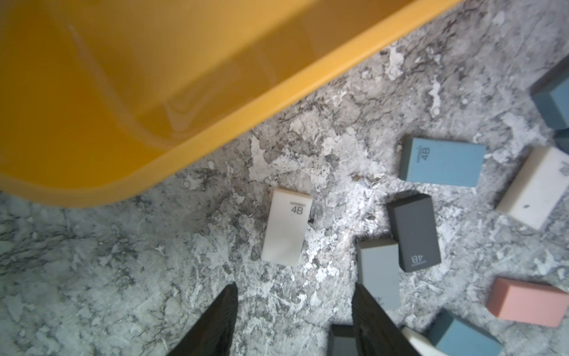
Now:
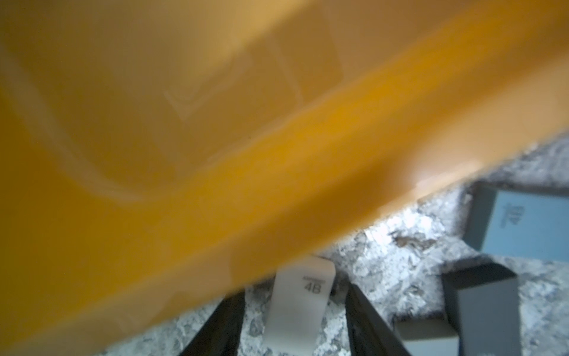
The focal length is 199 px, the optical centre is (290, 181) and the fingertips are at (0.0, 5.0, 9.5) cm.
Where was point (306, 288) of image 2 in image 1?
[292, 211]
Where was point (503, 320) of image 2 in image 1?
[426, 230]
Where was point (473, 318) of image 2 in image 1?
[405, 228]
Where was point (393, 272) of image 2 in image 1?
[353, 203]
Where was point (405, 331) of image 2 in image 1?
[363, 244]
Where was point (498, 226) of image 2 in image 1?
[415, 161]
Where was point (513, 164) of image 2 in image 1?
[425, 124]
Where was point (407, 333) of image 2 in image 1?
[364, 245]
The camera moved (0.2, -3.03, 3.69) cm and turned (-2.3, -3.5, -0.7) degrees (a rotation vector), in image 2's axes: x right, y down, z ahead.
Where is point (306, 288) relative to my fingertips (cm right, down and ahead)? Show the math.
Match in image 1: (292, 211)
Lens distortion: small
Without the rotation = (292, 211) rotated by (2.3, 3.5, 0.7) degrees = (304, 203)
Disparity in y = 203 - 288 = -85 px
Pixels from centre = 203 - 181 = 22 px
Depth = (focal length * move down - pixels from centre * move ahead) / disparity = (199 * (-3.03) - 22 * 3.69) / (-85) = (-602.97 - 81.18) / (-85) = -684.15 / (-85) = 8.0 cm
Right of the camera ~ 0.6 cm
Down from the camera ~ 4.0 cm
From the fingertips = (right, down, depth) - fingertips = (0.6, 4.0, 8.0) - (0.0, 5.0, 9.5) = (0.6, -1.0, -1.5) cm
If I closed now, would that point be between the fingertips? maybe
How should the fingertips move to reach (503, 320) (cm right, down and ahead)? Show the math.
Match in image 1: (426, 230)
Lens distortion: small
Without the rotation = (426, 230) rotated by (2.3, 3.5, 0.7) degrees = (443, 225)
Disparity in y = 225 - 320 = -95 px
Pixels from centre = 225 - 181 = 44 px
Depth = (focal length * move down - pixels from centre * move ahead) / disparity = (199 * (-3.03) - 44 * 3.69) / (-95) = (-602.97 - 162.36) / (-95) = -765.33 / (-95) = 8.1 cm
Right of the camera ~ 8.8 cm
Down from the camera ~ 5.3 cm
From the fingertips = (right, down, depth) - fingertips = (8.8, 5.3, 8.1) - (0.0, 5.0, 9.5) = (8.8, 0.3, -1.4) cm
If I closed now, would that point be between the fingertips? no
